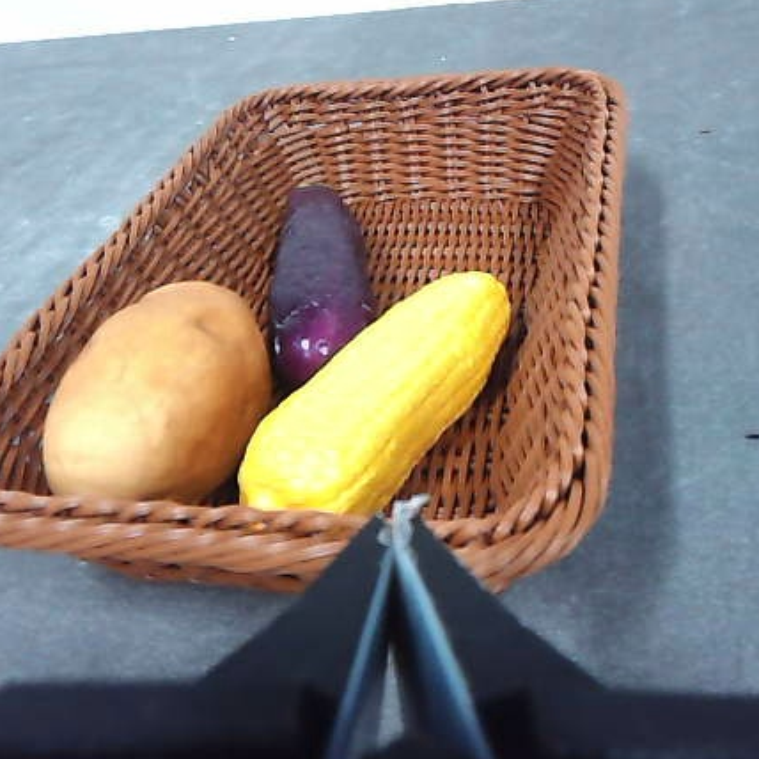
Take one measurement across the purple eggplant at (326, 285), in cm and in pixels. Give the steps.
Real size ~ 3.5 cm
Edge pixels: (271, 288), (367, 283)
Size in pixels = sqrt((367 - 271)**2 + (288 - 283)**2) = 96 px
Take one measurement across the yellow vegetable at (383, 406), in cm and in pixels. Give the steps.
Real size ~ 4.2 cm
Edge pixels: (338, 354), (425, 453)
Size in pixels = sqrt((425 - 338)**2 + (453 - 354)**2) = 132 px
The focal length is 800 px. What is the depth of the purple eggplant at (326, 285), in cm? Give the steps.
Depth = focal length * real size / size in pixels = 800 * 3.5 / 96 = 29.2 cm
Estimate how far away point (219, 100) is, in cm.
59.0
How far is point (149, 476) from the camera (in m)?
0.226
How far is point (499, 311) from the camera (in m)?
0.288
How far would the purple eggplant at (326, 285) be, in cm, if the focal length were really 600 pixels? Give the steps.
Depth = focal length * real size / size in pixels = 600 * 3.5 / 96 = 21.9 cm
